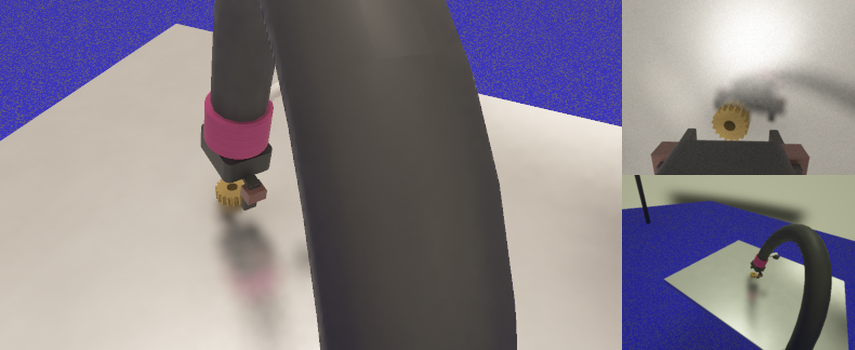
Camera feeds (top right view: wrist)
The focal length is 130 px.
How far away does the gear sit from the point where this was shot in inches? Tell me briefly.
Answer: It's 6 inches away.
